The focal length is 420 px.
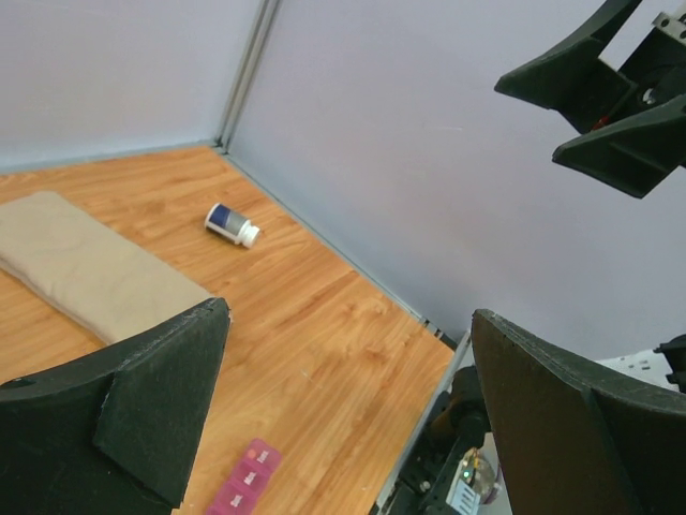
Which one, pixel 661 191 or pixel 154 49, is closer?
pixel 661 191

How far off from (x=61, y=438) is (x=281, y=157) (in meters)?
0.955

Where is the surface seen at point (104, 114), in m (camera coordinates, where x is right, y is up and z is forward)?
(-0.430, 0.258, 0.726)

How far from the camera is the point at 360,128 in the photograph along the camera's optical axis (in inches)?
33.92

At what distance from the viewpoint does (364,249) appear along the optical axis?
95.0 cm

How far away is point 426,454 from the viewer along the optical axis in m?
0.600

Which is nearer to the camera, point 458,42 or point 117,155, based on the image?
point 458,42

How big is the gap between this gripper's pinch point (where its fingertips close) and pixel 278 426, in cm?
44.0

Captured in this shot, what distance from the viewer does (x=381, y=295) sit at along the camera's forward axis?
84.5 cm

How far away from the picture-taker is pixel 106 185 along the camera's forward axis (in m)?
0.701

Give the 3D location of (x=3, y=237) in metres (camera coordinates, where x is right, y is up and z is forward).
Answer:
(-0.432, 0.030, 0.516)

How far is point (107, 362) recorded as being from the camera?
0.087 metres

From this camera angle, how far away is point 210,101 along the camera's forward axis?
0.920 meters

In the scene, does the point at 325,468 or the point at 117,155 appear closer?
the point at 325,468

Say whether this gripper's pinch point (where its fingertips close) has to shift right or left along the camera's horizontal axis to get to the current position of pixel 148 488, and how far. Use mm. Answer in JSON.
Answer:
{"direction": "left", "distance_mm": 45}

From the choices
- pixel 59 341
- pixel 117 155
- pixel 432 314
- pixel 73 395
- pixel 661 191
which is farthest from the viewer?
pixel 432 314

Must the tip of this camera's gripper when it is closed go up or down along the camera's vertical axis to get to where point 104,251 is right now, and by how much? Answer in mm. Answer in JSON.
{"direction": "up", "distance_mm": 32}

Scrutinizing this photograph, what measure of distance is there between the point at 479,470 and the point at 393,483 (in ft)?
0.530

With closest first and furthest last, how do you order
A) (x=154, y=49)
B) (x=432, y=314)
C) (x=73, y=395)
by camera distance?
(x=73, y=395) < (x=154, y=49) < (x=432, y=314)

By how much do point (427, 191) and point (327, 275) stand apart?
260 millimetres

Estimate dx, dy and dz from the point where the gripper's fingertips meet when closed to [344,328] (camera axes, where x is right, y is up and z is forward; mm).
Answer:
(-8, -97, 573)

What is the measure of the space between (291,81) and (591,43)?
689 mm

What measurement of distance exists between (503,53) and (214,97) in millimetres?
600

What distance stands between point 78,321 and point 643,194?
1.920 feet

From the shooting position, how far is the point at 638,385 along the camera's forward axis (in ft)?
0.274

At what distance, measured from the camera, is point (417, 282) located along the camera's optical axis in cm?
91.8

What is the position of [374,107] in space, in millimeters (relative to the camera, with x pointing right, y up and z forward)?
(50, 306, 834)
